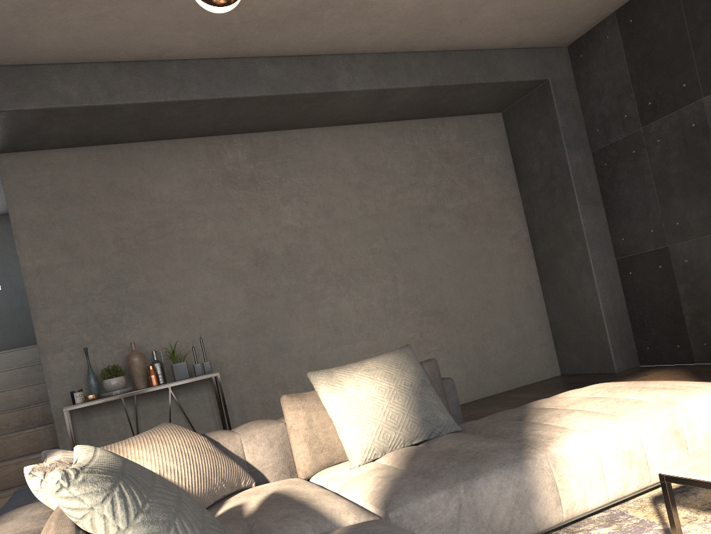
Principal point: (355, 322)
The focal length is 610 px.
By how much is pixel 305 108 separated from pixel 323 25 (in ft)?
2.56

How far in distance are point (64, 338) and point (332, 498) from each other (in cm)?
330

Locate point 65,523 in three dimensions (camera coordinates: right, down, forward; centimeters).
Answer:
(-51, 35, 109)

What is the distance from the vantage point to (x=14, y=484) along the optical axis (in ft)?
14.3

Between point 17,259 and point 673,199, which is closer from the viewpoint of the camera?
point 673,199

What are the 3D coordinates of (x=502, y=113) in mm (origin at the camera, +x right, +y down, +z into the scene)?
(1507, -2148, 6291)

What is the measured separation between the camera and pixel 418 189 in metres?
5.85

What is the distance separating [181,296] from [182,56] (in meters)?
1.78

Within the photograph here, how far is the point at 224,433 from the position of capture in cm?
265

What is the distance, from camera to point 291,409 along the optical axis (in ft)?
8.67

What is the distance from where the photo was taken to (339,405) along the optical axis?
2580 millimetres

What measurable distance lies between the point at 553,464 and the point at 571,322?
4.11m

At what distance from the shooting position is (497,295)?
607cm

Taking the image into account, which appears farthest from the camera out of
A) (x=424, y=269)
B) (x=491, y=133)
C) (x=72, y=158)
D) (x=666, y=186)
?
(x=491, y=133)

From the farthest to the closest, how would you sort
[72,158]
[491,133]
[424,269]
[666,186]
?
1. [491,133]
2. [424,269]
3. [666,186]
4. [72,158]

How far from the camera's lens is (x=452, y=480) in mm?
2050

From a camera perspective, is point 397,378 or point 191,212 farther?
point 191,212

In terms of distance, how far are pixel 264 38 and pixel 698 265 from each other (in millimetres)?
3790

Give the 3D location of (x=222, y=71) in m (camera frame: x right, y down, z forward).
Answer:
(-0.97, -1.84, 4.48)

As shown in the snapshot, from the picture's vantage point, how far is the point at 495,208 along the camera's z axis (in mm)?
6155

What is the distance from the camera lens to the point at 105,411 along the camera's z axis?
4.65 metres

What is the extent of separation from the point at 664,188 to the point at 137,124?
167 inches

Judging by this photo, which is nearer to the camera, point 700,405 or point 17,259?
point 700,405
